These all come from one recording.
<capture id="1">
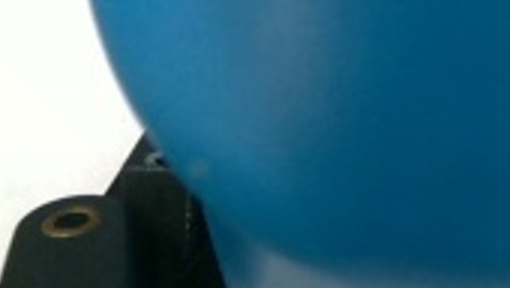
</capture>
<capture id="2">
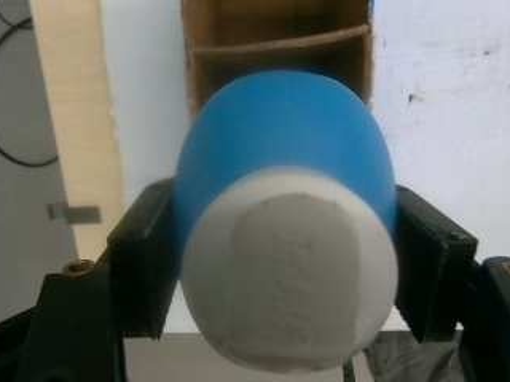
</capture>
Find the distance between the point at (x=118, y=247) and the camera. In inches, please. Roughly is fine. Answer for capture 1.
3 inches
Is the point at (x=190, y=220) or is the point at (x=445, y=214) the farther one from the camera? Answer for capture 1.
the point at (x=190, y=220)
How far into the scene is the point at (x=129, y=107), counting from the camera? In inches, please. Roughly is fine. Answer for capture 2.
14 inches
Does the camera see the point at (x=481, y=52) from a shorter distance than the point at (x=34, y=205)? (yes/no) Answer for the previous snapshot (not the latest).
yes
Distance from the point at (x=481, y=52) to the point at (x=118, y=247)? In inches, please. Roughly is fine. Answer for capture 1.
2 inches
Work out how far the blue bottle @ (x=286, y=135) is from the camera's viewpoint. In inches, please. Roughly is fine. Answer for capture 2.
3 inches
